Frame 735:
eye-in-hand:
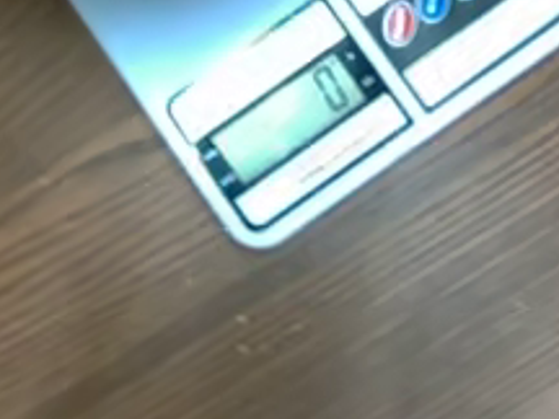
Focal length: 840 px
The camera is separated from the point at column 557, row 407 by 12 inches.
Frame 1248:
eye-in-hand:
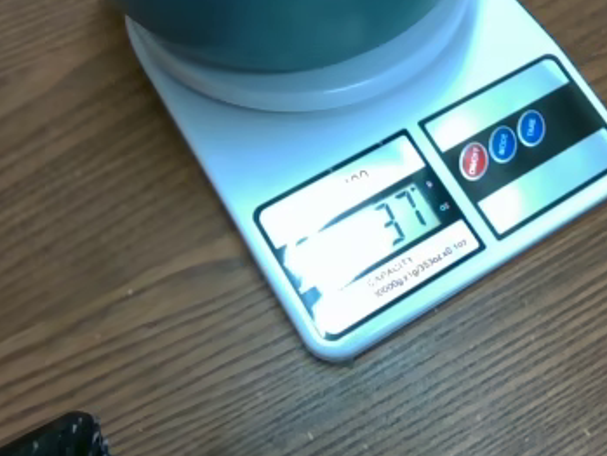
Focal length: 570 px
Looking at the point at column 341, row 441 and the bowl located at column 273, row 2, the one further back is the point at column 341, row 441.
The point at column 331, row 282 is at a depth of 8 inches.
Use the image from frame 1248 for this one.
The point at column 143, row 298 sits 9 inches from the camera.
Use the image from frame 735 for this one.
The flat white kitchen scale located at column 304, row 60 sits 11 inches from the camera.
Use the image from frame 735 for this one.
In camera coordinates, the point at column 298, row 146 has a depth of 11 inches.
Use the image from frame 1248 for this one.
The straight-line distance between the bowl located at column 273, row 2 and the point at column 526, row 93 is 5 inches.
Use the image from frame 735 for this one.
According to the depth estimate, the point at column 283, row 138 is 11 inches from the camera.
